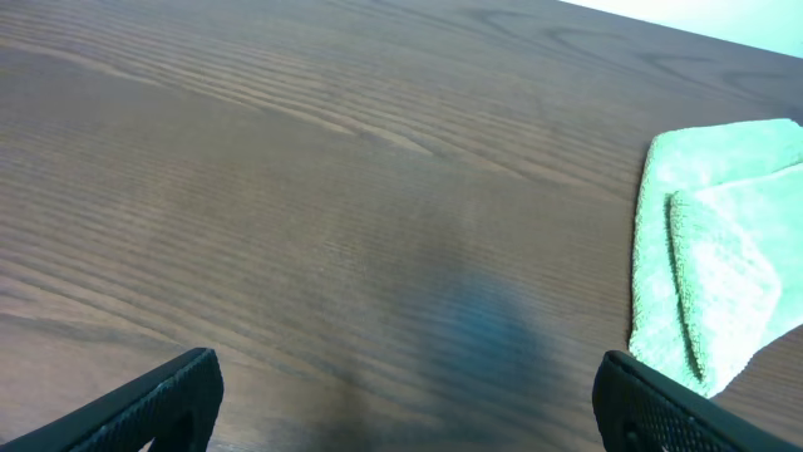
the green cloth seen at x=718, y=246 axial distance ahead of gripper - 0.182 meters.
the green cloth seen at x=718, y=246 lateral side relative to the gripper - Right.
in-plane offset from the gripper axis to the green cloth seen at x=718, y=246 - 0.225 meters right, 0.067 meters down.
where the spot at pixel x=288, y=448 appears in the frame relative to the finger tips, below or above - Below.
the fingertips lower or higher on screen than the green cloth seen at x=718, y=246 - Lower.
